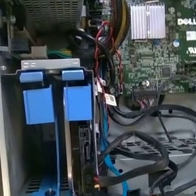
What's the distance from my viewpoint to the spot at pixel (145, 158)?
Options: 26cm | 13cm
26cm
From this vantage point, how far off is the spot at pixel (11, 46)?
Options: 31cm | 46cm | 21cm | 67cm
21cm
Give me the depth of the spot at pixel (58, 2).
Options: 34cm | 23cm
23cm
